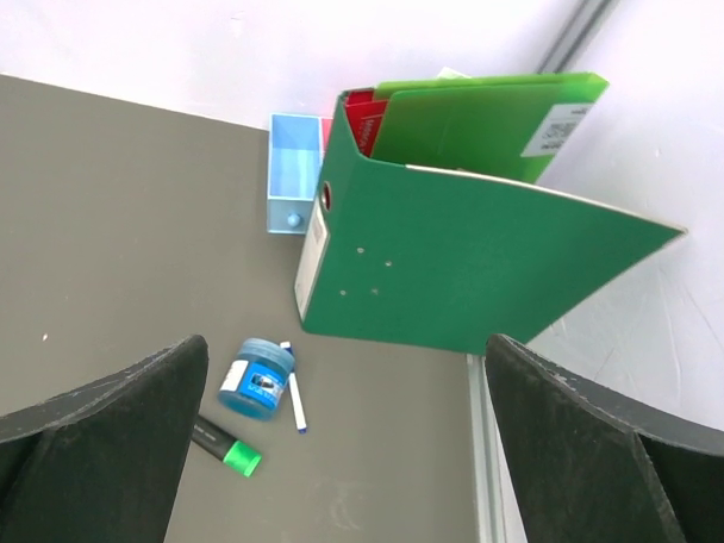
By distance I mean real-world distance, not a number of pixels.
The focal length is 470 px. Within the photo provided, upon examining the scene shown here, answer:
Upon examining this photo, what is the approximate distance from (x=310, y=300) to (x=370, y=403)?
0.499 feet

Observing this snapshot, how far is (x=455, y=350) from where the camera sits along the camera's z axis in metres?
0.639

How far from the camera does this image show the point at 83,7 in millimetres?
609

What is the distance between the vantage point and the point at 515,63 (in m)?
0.653

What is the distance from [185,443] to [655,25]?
570 mm

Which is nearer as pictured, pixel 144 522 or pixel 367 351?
pixel 144 522

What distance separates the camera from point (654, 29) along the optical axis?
47.3 centimetres

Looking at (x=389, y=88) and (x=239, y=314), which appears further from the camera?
(x=239, y=314)

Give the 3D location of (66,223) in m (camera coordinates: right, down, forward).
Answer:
(-0.383, -0.062, 0.596)

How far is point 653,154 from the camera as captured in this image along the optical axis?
1.459 ft

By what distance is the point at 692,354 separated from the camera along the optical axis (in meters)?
0.366

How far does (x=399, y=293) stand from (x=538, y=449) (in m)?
0.400

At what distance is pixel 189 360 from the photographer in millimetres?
131

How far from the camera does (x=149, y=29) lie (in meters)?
0.630

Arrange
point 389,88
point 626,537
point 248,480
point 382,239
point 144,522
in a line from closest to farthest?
point 626,537
point 144,522
point 389,88
point 382,239
point 248,480

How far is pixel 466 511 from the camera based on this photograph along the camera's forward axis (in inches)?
21.15

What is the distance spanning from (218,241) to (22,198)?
25.6cm

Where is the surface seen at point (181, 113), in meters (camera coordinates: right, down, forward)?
(-0.286, -0.250, 0.738)

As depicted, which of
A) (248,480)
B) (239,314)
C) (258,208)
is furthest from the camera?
(258,208)

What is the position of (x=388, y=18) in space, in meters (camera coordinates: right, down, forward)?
(0.035, -0.328, 0.608)

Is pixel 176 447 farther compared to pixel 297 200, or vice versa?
pixel 297 200

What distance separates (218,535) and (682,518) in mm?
505

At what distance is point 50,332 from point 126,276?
0.343 ft
